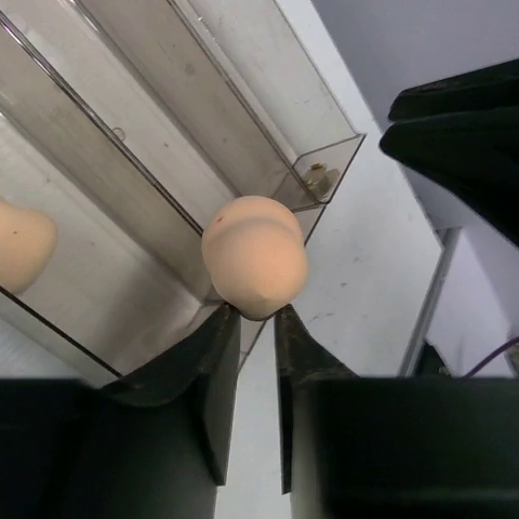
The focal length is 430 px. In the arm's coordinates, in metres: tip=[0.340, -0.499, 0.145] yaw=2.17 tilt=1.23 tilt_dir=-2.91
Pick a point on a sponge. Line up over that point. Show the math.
Sponge: pixel (255, 254)
Spot straight below the gripper: (105, 323)
Gap right in the picture ~ -0.014 m, ignoring height (the point only appears right of the landing spot because of the viewpoint)
Gap up in the picture ~ 0.017 m
Picture right, in the arm's axes = (cos(yaw), sin(yaw)) = (cos(2.17), sin(2.17)) = (-0.564, 0.826)
Picture up, in the arm's axes = (-sin(yaw), cos(yaw)) = (-0.826, -0.564)
Move = gap right * picture right + gap up * picture up = -0.014 * (-0.564, 0.826) + 0.017 * (-0.826, -0.564) = (-0.006, -0.021) m
New position = tip + move = (0.340, -0.499) + (-0.006, -0.021) = (0.334, -0.520) m
Distance to move = sqrt((-0.006)**2 + (-0.021)**2) = 0.022 m
Already lined up (within 0.02 m)? 0.022 >= 0.02, so no
